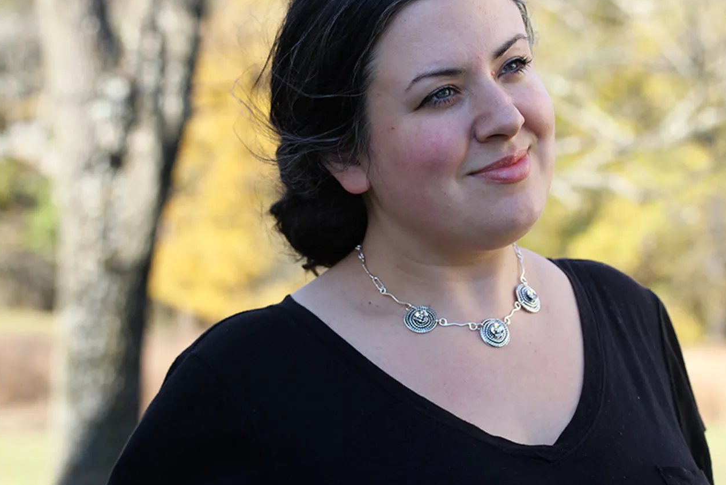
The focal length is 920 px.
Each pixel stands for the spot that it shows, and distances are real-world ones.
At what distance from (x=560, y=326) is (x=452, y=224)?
14.1 inches

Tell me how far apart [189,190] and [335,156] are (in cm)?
1464

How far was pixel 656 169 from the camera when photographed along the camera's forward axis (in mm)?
12707

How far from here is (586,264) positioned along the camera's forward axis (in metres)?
2.00

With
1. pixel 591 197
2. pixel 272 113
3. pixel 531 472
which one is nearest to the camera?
pixel 531 472

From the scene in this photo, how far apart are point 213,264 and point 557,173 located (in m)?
8.60

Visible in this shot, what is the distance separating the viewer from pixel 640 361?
1836mm

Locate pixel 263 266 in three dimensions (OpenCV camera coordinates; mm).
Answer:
(-1846, 457, 17287)

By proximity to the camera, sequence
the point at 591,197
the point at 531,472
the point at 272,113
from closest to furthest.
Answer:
the point at 531,472
the point at 272,113
the point at 591,197

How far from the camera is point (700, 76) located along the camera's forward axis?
7.15 meters

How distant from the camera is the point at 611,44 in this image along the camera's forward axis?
12678 millimetres

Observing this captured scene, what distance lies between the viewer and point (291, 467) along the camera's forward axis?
153 centimetres

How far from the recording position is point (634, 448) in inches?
64.3

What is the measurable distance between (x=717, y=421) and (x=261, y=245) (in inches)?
314

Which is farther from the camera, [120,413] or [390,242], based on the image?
[120,413]

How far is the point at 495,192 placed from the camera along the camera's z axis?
5.23 feet

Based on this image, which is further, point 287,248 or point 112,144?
point 112,144

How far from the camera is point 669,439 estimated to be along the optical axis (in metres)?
1.73

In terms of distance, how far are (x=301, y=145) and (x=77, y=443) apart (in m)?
4.71

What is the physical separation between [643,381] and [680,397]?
210 mm

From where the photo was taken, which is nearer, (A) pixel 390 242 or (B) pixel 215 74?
(A) pixel 390 242

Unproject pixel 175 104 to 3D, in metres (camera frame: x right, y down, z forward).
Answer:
(-1.19, -0.88, 5.91)

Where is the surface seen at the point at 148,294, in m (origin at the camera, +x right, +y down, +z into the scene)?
(-1.42, 0.35, 6.17)
